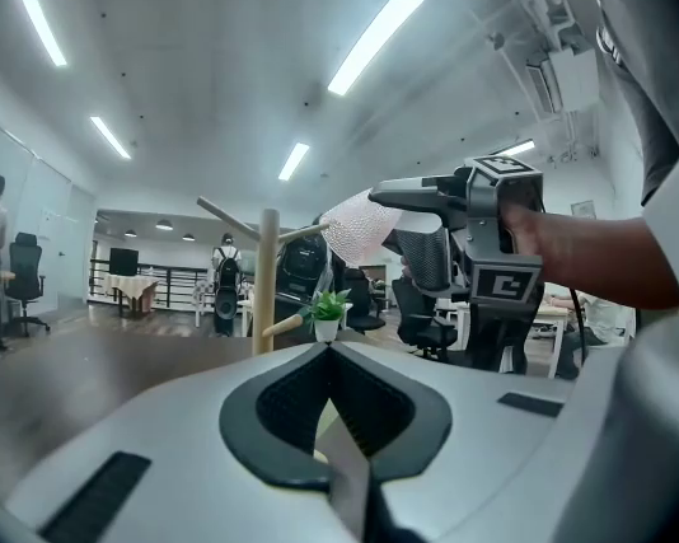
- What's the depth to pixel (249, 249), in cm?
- The camera is 491.7 cm from pixel (249, 249).
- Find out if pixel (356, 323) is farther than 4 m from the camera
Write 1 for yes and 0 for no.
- 0
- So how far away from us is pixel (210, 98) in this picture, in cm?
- The camera is 191.6 cm from pixel (210, 98).
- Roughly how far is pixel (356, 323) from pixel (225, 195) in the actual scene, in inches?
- Estimated: 159.0 in.
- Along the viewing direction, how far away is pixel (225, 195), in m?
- About 3.838 m from the camera.
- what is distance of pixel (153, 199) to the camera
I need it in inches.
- I'd estimate 116.5 in.
